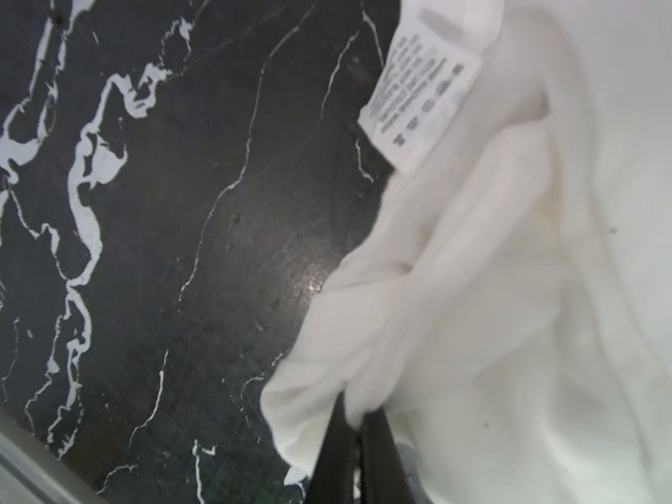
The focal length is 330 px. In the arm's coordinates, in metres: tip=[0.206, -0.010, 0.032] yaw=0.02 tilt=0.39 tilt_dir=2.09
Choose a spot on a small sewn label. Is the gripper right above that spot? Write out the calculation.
Small sewn label: pixel (430, 72)
Spot straight below the gripper: (372, 363)
Error right in the picture ≈ 0.018 m
Error up in the picture ≈ 0.089 m
Picture right, in the arm's axes = (cos(yaw), sin(yaw)) = (cos(0.02), sin(0.02)) = (1.000, 0.020)
Picture up, in the arm's axes = (-sin(yaw), cos(yaw)) = (-0.020, 1.000)
Move = error right × picture right + error up × picture up = 0.018 × (1.000, 0.020) + 0.089 × (-0.020, 1.000) = (0.016, 0.089) m
Goal = tip + move = (0.206, -0.010) + (0.016, 0.089) = (0.222, 0.079) m
Length of the move = √(0.016² + 0.089²) = 0.090 m
Lined up (within 0.02 m)? 0.090 ≥ 0.02, so no
